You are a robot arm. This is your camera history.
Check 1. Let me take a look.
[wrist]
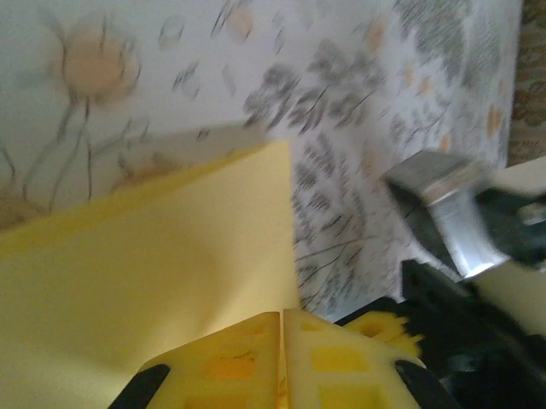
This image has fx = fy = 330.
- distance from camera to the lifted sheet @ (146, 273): 9.1 cm
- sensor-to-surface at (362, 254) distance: 18.3 cm
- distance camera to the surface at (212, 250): 10.6 cm
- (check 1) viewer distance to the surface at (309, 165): 13.9 cm
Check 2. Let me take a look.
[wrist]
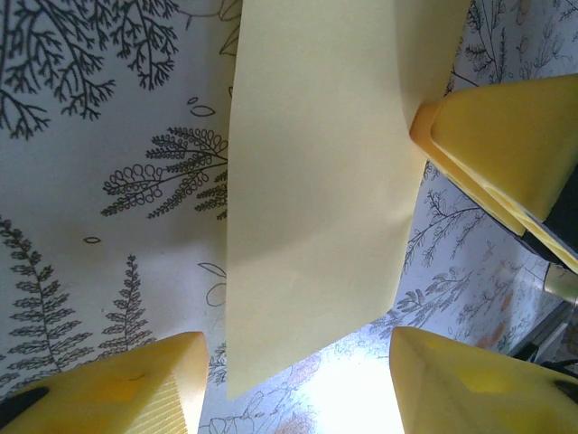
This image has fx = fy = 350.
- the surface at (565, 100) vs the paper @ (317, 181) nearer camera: the surface at (565, 100)
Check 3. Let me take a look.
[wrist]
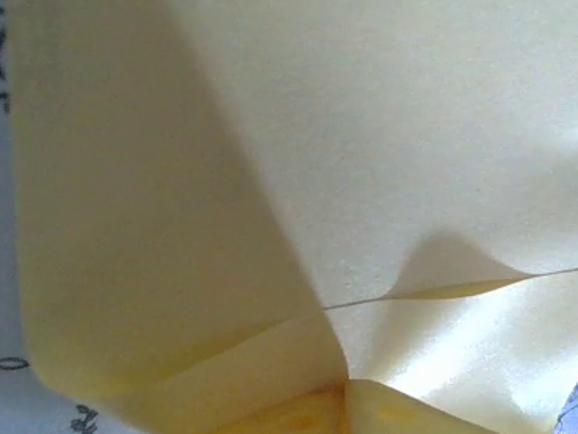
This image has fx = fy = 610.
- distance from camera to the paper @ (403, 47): 6.6 cm
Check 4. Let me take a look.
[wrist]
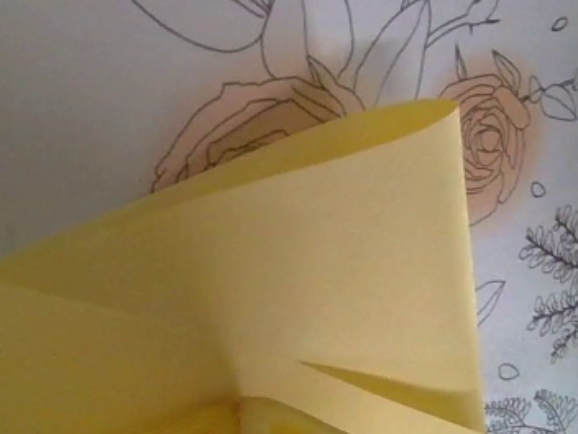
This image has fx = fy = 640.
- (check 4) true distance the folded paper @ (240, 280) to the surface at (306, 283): 1.0 cm
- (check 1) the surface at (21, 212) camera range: 6.8 cm
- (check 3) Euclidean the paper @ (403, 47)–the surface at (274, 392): 4.9 cm
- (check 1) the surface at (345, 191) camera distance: 16.3 cm
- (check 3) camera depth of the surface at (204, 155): 6.2 cm
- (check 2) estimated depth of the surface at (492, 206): 13.8 cm
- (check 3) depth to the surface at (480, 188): 8.2 cm
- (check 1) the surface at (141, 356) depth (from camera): 9.2 cm
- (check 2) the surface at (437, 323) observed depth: 22.8 cm
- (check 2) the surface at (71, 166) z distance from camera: 7.2 cm
